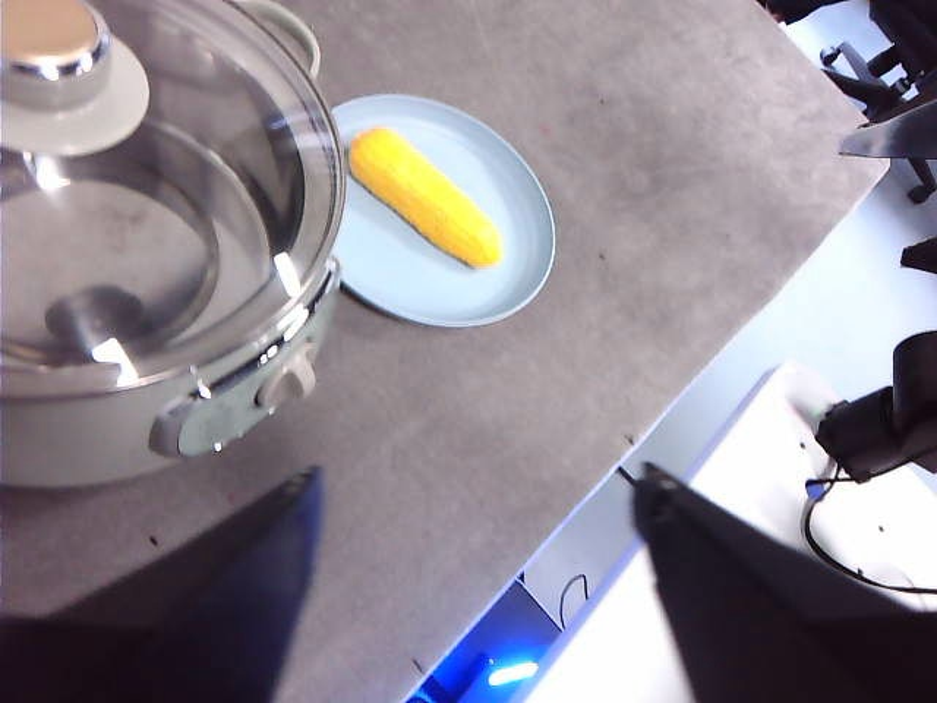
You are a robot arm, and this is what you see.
1. If a caption for this image read 'the lid is on the right, the corn is on the left', would the caption contain an error?
Yes.
2. Which has fewer pixel columns between it and the image's right edge: the corn or the lid?
The corn.
